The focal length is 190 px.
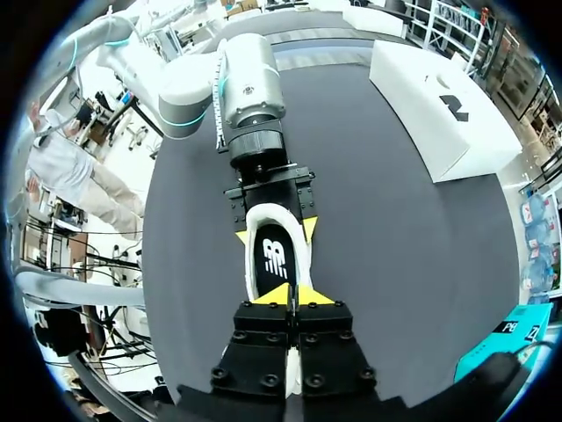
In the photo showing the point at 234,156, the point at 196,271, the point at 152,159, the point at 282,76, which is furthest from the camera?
the point at 152,159

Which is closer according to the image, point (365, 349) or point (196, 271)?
point (365, 349)

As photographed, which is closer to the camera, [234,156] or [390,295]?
[234,156]

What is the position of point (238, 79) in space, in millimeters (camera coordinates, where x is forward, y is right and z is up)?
(206, -82, 200)

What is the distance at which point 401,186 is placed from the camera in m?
0.302

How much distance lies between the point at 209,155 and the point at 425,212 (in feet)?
1.560

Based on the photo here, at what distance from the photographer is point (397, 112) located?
1.134 feet

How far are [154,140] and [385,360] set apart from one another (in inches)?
106.50

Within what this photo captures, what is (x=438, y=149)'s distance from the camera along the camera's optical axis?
248 millimetres

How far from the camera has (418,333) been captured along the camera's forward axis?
0.718ft

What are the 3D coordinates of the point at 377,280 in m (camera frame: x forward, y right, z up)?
(0.262, 0.133, -0.103)

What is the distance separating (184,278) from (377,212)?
380 mm

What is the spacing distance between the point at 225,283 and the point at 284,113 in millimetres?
296

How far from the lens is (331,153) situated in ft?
1.116

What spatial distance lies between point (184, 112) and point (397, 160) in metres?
0.398

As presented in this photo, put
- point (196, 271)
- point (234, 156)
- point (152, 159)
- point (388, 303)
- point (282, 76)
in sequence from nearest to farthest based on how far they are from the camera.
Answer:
point (234, 156), point (388, 303), point (196, 271), point (282, 76), point (152, 159)

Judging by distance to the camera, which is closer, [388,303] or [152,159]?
[388,303]

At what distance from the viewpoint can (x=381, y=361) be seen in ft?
0.705

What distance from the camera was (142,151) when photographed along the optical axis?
1668mm

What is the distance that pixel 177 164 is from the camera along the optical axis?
39.6cm

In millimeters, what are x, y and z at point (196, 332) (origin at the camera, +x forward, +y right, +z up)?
(266, -189, -224)

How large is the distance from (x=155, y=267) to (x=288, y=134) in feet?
1.373

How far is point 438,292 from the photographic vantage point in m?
0.234
